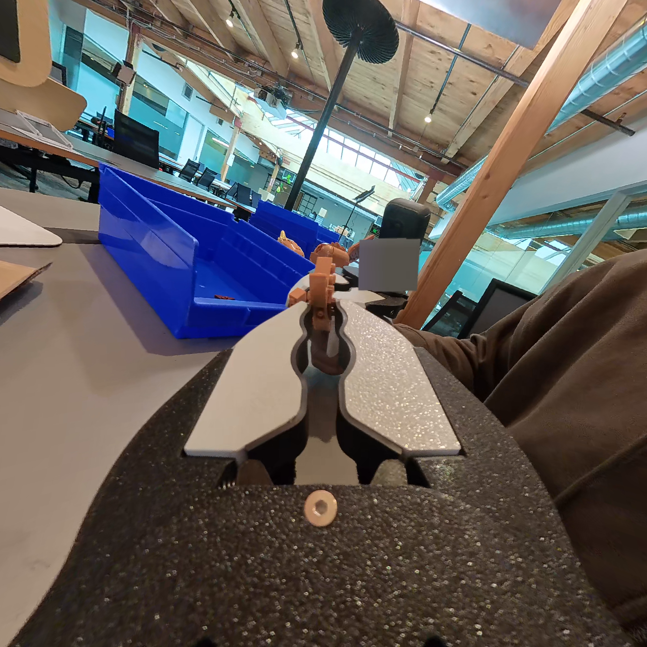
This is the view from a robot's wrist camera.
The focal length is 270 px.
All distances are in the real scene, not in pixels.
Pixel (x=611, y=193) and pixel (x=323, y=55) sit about 4.10 m from each other.
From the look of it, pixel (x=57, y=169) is 1.46 m from the camera.
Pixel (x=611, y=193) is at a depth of 2.45 m.
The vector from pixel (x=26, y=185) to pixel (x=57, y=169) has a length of 1.96 m.
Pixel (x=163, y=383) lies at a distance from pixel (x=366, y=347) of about 0.19 m.
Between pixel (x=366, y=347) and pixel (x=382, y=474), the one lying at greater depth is pixel (x=366, y=347).
